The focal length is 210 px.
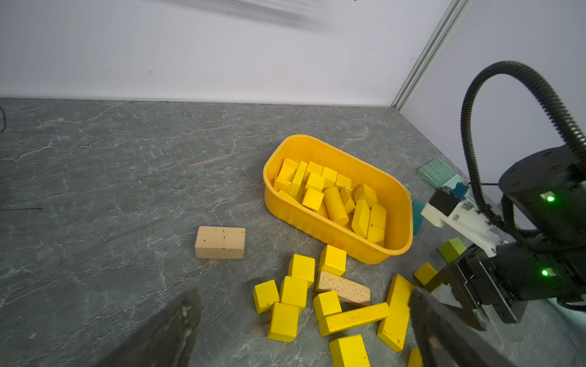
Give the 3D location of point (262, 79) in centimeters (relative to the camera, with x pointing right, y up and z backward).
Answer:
(-7.7, 24.9, -55.1)

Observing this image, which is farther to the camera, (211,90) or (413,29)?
(413,29)

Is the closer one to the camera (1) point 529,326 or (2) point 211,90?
(1) point 529,326

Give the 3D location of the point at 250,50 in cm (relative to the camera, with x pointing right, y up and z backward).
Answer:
(-9.8, 28.8, -49.9)

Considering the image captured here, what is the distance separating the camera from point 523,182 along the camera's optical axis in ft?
0.543

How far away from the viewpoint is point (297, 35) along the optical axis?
0.520m

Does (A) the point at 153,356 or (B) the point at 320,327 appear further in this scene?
(B) the point at 320,327

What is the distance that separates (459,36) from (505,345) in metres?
0.737

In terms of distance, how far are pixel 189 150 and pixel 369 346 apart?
405 mm

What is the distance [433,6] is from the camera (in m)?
0.611

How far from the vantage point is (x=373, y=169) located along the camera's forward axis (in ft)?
1.307

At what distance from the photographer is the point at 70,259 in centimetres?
25.6

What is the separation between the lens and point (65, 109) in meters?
0.395

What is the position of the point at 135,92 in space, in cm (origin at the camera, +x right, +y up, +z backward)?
(-33.2, 17.9, -46.0)

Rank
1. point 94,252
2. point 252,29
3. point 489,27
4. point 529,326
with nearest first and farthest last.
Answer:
point 94,252, point 529,326, point 252,29, point 489,27

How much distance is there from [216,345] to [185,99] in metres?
0.463

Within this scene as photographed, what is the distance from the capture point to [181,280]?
26.8cm

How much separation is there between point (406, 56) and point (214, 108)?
0.628m

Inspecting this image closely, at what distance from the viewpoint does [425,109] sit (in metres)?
0.723

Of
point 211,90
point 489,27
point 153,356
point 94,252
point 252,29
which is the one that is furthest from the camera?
point 489,27

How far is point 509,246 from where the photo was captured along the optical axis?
213 millimetres

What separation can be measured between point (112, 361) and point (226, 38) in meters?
0.537

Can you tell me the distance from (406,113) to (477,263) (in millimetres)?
690
